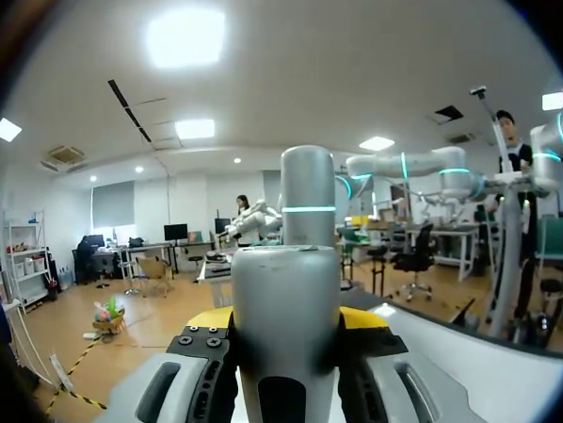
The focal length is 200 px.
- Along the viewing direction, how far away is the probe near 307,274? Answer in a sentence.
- That's 0.07m.
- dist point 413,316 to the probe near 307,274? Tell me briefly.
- roughly 0.63m
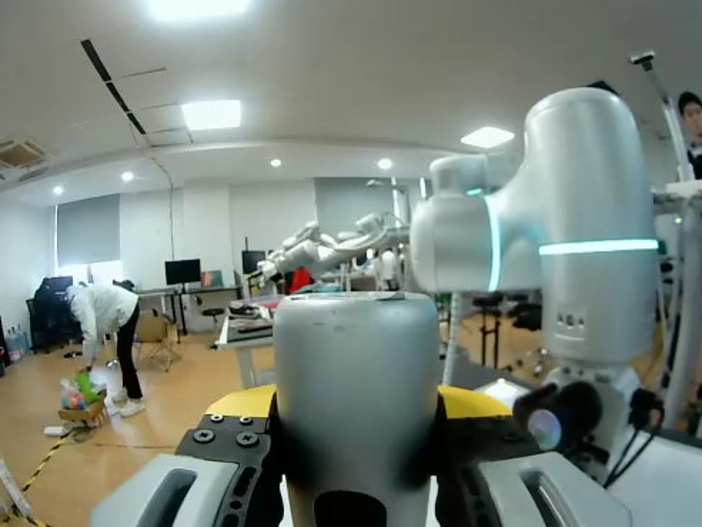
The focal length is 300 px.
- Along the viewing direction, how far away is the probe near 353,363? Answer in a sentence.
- That's 0.08m.
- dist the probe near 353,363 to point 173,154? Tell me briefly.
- roughly 4.13m
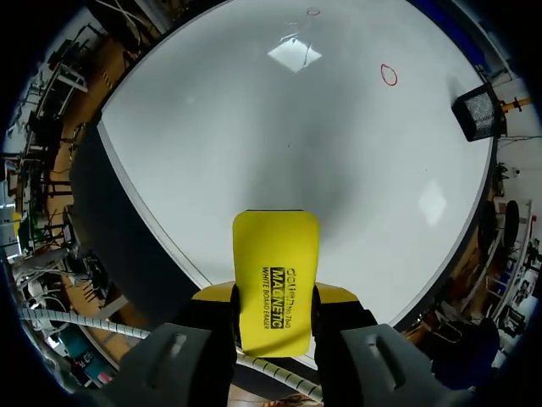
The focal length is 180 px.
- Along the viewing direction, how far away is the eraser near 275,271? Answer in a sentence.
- That's 0.10m.
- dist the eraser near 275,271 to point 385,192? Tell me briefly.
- roughly 0.15m
